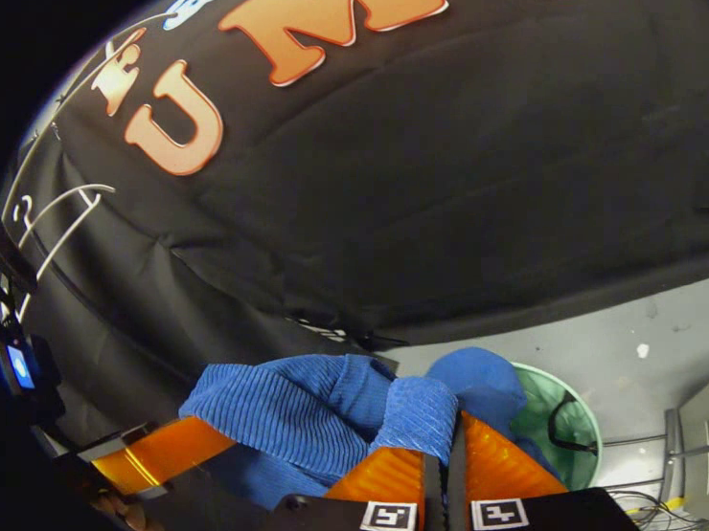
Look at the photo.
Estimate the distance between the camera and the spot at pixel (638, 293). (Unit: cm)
72.0 centimetres
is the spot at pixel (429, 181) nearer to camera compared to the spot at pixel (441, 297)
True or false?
true
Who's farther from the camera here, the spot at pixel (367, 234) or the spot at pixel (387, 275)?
the spot at pixel (387, 275)
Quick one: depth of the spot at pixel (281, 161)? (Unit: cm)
65.9 centimetres
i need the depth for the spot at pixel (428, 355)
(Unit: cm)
126.0 centimetres
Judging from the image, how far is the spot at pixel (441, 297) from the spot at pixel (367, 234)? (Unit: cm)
39.0 centimetres
